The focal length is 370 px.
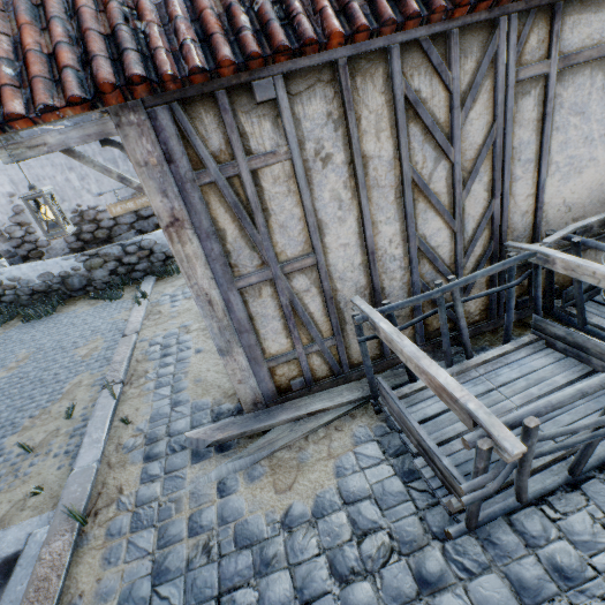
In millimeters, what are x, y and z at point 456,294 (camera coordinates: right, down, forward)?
(1419, -64, 3342)

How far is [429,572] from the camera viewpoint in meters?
2.21

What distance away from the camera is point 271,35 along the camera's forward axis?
8.28 feet

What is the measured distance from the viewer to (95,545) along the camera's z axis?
9.81 feet

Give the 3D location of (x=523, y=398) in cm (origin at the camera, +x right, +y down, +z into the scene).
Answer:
(191, 83, 306)

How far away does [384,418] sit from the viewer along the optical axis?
3.40m

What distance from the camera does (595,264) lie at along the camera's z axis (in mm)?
2838

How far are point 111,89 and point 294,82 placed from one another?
3.92ft

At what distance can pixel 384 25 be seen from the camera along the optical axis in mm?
2598

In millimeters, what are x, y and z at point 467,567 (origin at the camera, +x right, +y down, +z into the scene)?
(1042, 1677, 2175)

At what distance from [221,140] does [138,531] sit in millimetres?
3192

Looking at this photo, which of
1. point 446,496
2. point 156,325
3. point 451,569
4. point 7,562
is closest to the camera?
point 451,569

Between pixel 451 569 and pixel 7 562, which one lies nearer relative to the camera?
pixel 451 569

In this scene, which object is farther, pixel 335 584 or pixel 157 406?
pixel 157 406

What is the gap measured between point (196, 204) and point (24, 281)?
26.6ft

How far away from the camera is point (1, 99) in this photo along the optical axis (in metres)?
2.37

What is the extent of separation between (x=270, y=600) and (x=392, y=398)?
1689 mm

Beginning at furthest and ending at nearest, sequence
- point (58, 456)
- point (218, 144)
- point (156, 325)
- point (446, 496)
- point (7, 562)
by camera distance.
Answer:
point (156, 325) > point (58, 456) > point (7, 562) > point (218, 144) > point (446, 496)

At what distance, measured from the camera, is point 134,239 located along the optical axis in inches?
339

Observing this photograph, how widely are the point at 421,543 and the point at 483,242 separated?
2.77m

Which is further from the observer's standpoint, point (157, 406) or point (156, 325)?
point (156, 325)

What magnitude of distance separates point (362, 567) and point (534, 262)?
9.62ft

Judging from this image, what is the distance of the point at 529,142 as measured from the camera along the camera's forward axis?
3352 millimetres
